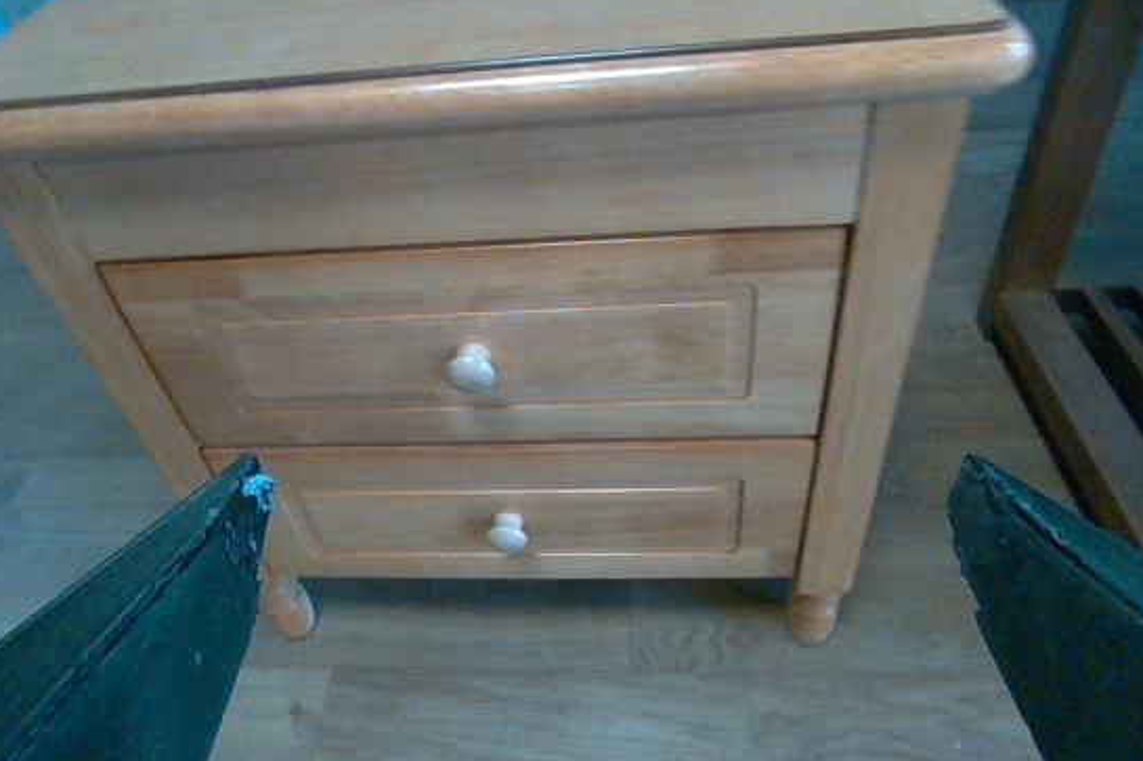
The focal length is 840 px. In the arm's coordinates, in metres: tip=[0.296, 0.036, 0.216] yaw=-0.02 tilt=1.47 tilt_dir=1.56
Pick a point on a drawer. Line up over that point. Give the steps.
Drawer: pixel (485, 344)
Where the gripper would land: below the image
Gap right in the image ≈ -0.056 m
Gap up in the image ≈ 0.271 m
Image right, in the arm's axes = (cos(yaw), sin(yaw)) = (cos(-0.02), sin(-0.02)) = (1.000, -0.020)
Image up, in the arm's axes = (-sin(yaw), cos(yaw)) = (0.020, 1.000)
Move = gap right · image right + gap up · image up = -0.056 · (1.000, -0.020) + 0.271 · (0.020, 1.000) = (-0.051, 0.272) m
New position = tip + move = (0.296, 0.036) + (-0.051, 0.272) = (0.245, 0.308) m
Distance to move = √((-0.051)² + 0.272²) = 0.277 m
Lined up already (within 0.02 m)? 0.277 ≥ 0.02, so no
